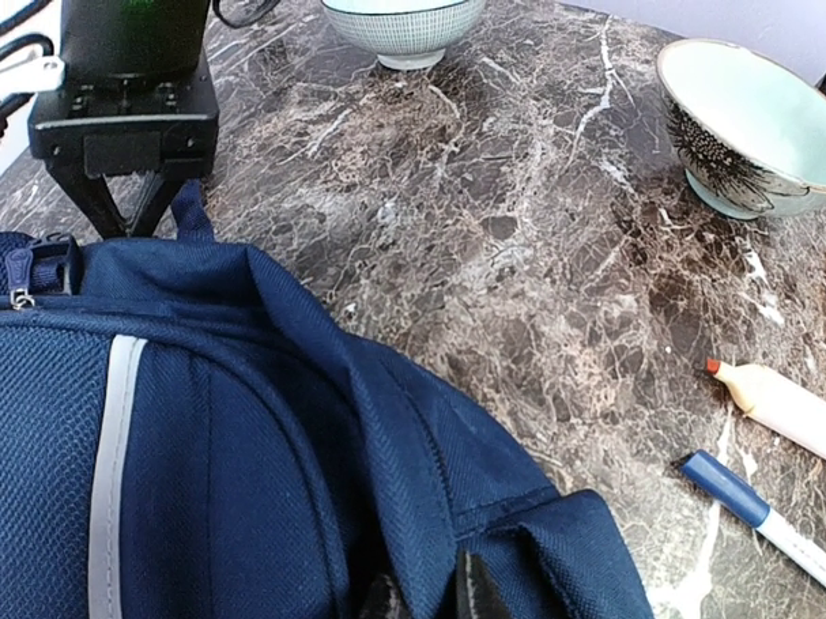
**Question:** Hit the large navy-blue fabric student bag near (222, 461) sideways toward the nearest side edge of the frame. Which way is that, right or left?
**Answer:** left

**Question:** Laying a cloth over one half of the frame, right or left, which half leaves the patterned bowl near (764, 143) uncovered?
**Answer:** left

